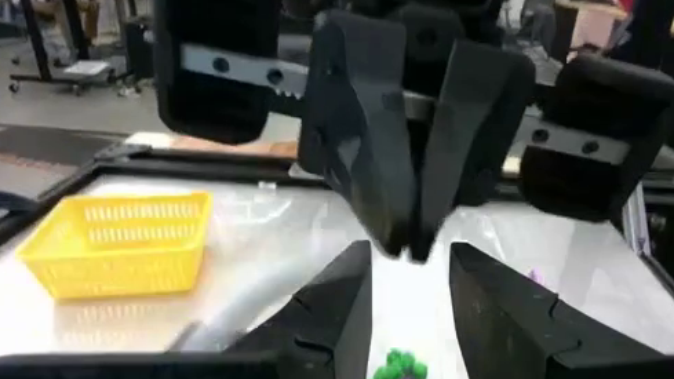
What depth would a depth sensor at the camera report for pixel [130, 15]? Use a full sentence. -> The image puts pixel [130, 15] at a depth of 4104 mm.
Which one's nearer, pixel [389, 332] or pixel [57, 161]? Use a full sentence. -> Between pixel [389, 332] and pixel [57, 161], the lens is nearest to pixel [389, 332].
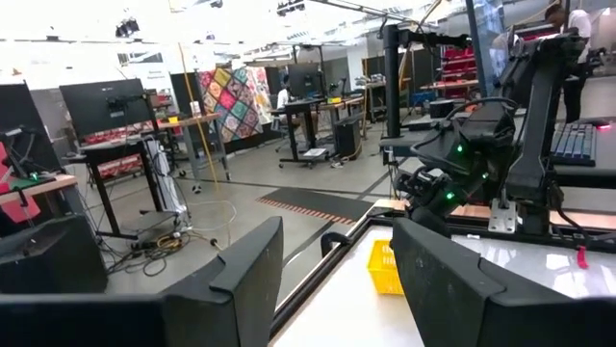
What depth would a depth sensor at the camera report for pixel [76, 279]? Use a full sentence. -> The image puts pixel [76, 279] at a depth of 1925 mm.
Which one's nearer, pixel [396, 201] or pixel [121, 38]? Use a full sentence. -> Between pixel [396, 201] and pixel [121, 38], the lens is nearest to pixel [396, 201].
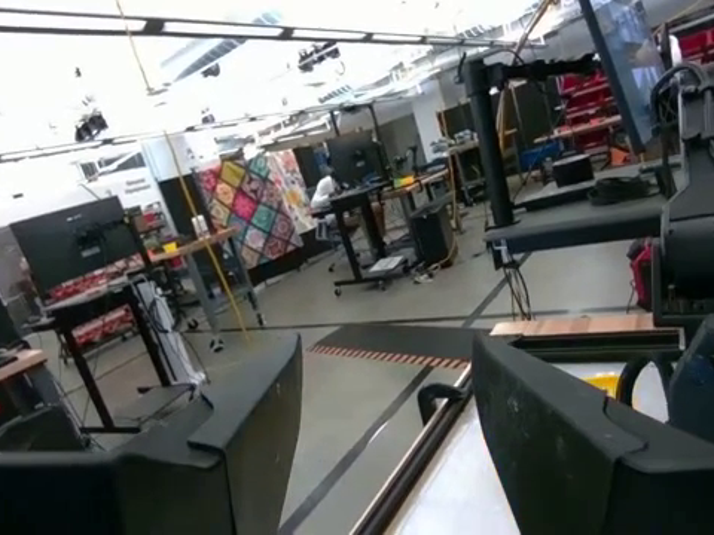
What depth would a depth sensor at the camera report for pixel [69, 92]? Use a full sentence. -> The image puts pixel [69, 92] at a depth of 4562 mm.
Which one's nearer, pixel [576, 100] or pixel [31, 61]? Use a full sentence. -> Between pixel [576, 100] and pixel [31, 61], the lens is nearest to pixel [31, 61].
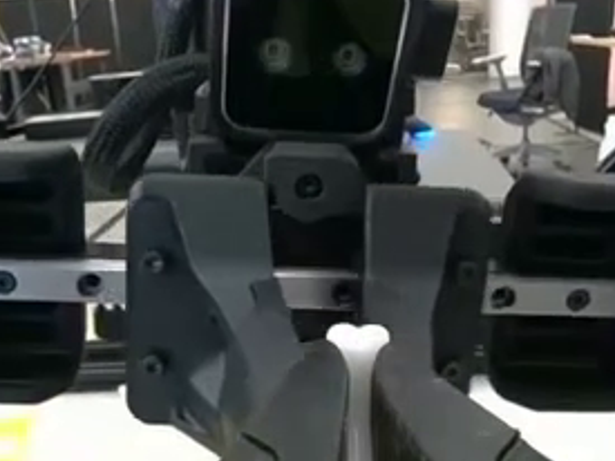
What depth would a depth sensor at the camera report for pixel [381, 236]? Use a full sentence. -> The image puts pixel [381, 236] at a depth of 157 mm.
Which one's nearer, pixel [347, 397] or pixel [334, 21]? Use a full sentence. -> Between pixel [347, 397] and pixel [334, 21], the lens is nearest to pixel [347, 397].
